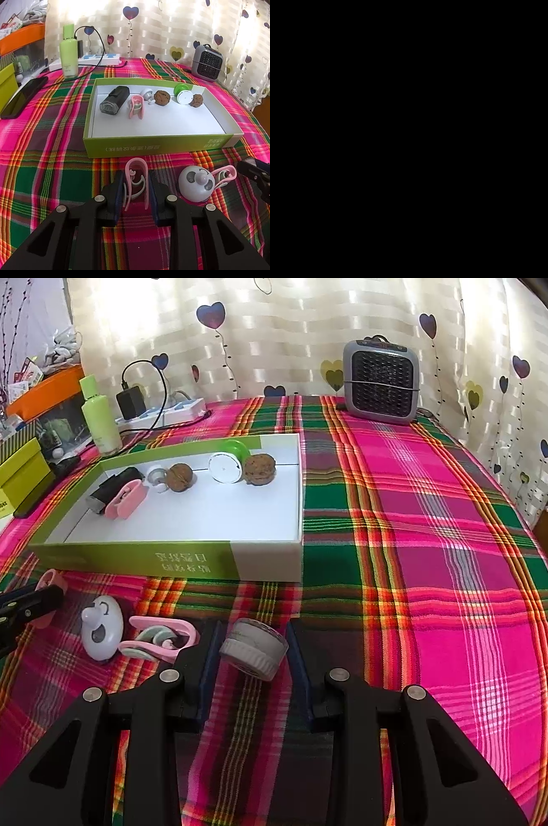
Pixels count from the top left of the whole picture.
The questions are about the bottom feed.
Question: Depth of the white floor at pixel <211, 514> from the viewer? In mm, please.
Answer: The camera is 210 millimetres from the white floor at pixel <211, 514>.

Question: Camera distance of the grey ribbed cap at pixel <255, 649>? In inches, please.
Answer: Roughly 4.0 inches.

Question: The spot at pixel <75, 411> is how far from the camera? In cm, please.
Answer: It's roughly 43.4 centimetres from the lens.

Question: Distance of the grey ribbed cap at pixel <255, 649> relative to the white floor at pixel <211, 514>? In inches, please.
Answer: Estimated: 5.4 inches.

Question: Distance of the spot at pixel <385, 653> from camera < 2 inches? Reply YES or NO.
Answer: NO

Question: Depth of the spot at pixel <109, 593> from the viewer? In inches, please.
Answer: Somewhere near 6.4 inches.

